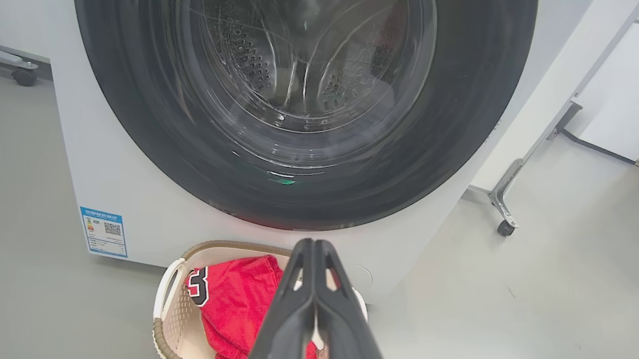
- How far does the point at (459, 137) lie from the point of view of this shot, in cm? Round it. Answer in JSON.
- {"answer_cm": 40}
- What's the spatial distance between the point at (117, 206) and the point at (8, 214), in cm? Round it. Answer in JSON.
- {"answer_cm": 19}
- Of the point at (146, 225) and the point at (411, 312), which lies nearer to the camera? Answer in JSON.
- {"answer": "point at (146, 225)"}
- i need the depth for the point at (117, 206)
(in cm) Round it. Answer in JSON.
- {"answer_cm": 49}
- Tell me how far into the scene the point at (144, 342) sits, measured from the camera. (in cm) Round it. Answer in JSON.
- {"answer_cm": 44}
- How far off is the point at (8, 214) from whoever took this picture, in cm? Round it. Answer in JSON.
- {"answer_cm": 49}
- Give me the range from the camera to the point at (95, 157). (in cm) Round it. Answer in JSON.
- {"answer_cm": 44}
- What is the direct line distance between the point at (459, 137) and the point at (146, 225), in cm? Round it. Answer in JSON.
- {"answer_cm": 48}
